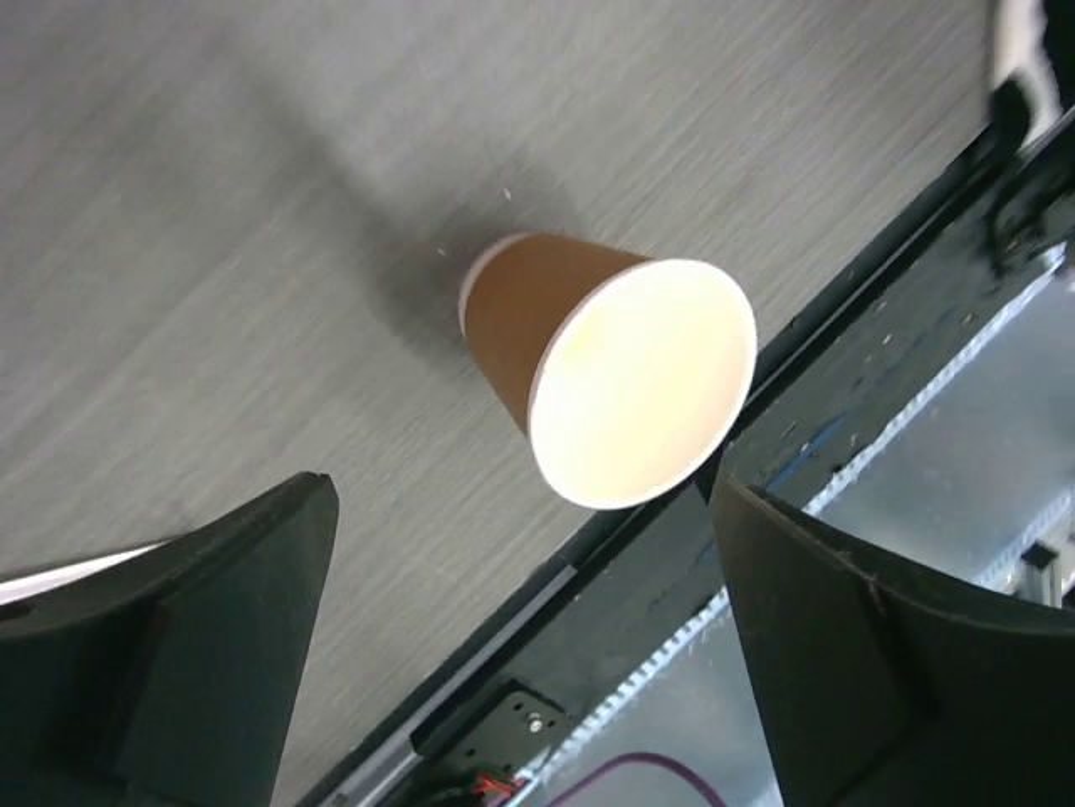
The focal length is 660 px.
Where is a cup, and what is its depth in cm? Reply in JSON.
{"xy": [617, 353], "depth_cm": 19.6}
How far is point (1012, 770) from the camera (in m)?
0.062
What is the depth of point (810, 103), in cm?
30.7
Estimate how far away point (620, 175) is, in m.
0.277
